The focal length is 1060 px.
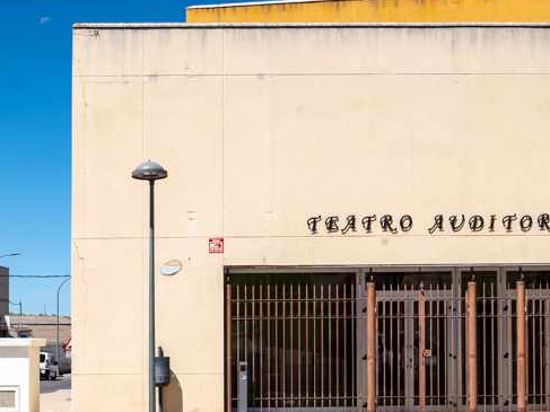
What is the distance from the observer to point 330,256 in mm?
17964

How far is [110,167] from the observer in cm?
1770

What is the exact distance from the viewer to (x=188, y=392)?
17553mm

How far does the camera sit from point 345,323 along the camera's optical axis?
1801 centimetres

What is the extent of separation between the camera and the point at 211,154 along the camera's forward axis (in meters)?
17.9

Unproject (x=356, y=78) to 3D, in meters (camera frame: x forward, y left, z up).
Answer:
(18.27, -1.37, 2.17)

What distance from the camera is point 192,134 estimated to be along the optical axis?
1790cm

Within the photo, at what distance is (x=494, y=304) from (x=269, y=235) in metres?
3.97

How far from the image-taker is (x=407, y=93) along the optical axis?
60.0 feet

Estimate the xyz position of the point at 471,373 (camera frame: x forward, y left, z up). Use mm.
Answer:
(17863, -3259, -2792)

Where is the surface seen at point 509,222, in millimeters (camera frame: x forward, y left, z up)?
(18186, -3935, -293)

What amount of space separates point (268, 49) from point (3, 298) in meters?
62.8

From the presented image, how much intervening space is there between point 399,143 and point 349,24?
220cm

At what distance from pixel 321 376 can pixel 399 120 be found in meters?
4.55

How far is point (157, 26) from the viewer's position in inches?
703

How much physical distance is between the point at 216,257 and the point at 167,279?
895mm

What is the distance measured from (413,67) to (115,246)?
233 inches

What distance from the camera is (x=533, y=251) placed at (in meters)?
18.2
